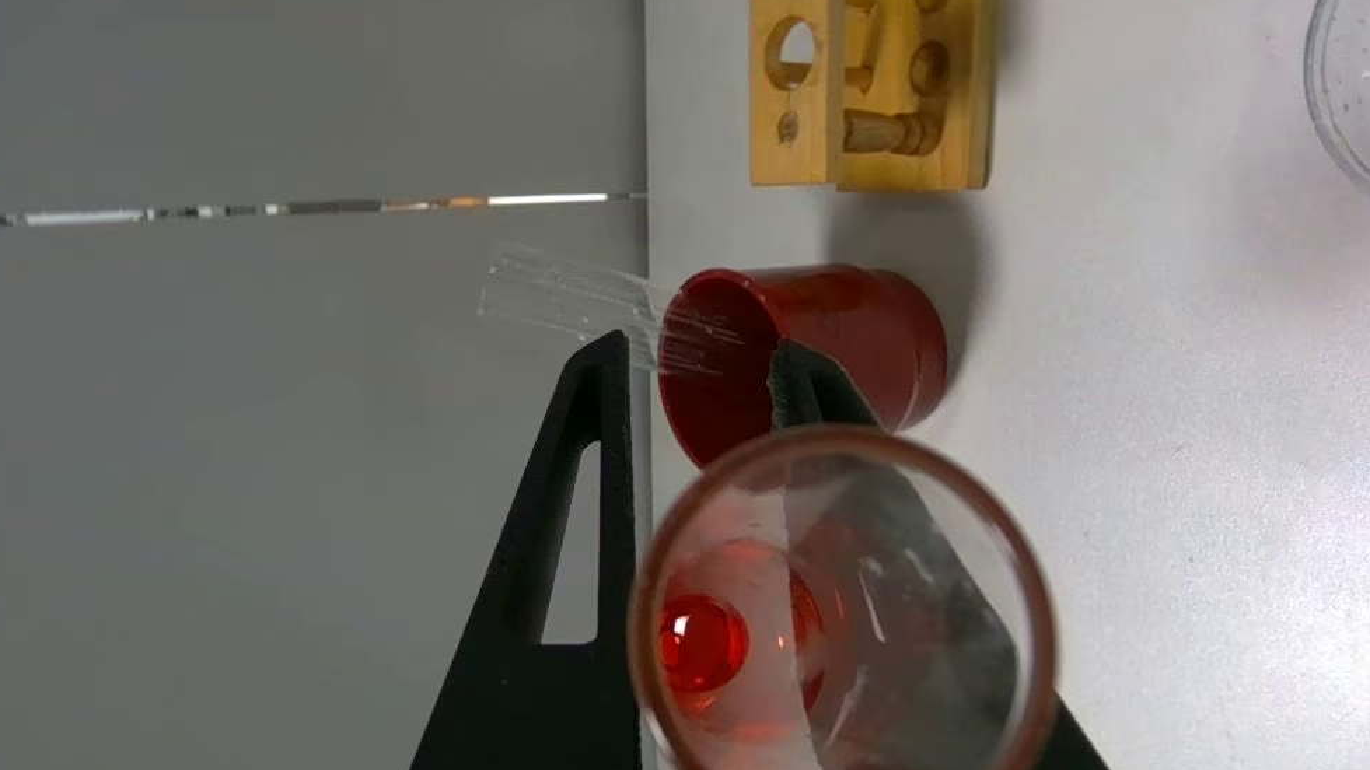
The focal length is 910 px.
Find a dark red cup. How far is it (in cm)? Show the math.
Location: (853, 312)
Opposite edges: (659, 376), (940, 324)
Apparent size = sqrt((940 - 659)**2 + (376 - 324)**2) = 286 px
True size ~ 11.3 cm
Distance from the camera = focal length * true size / apparent size = 910 * 11.3 / 286 = 36.0 cm
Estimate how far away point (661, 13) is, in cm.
47.9
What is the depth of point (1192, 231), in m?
0.282
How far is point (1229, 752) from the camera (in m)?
0.298
